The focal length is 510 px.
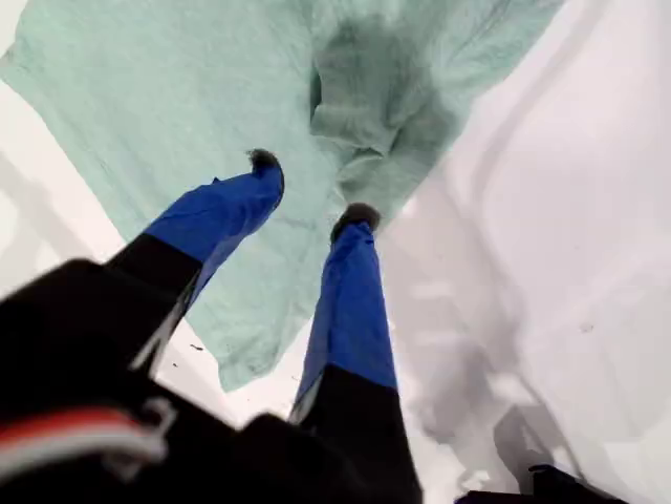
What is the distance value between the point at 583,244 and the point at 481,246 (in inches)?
1.82

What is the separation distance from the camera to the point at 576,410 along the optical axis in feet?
0.919

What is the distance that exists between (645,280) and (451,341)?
102 millimetres

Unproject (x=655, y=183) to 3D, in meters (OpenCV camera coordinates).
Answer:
(0.137, -0.029, 0.220)

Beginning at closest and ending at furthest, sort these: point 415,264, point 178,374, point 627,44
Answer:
1. point 627,44
2. point 415,264
3. point 178,374

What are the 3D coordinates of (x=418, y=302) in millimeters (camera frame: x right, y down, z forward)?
(49, 29, 292)

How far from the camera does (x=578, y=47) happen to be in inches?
8.33

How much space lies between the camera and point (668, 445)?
26.7 centimetres

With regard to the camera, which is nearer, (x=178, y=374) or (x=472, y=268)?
(x=472, y=268)

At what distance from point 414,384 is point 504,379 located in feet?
0.178

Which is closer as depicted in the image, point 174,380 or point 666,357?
point 666,357

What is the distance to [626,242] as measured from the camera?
0.769 feet

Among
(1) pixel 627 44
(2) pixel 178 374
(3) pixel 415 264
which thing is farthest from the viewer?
(2) pixel 178 374

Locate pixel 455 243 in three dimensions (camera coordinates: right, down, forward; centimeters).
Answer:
(6.4, -0.5, 26.9)

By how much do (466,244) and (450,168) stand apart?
0.041m

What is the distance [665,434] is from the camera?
26.5cm

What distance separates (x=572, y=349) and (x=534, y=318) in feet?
0.080

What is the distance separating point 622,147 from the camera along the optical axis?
219 mm

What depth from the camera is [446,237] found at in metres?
0.270

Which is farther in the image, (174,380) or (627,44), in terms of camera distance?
(174,380)

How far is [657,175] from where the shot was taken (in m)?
0.218

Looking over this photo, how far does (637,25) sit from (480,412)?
21.2 centimetres

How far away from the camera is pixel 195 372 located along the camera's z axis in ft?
1.277
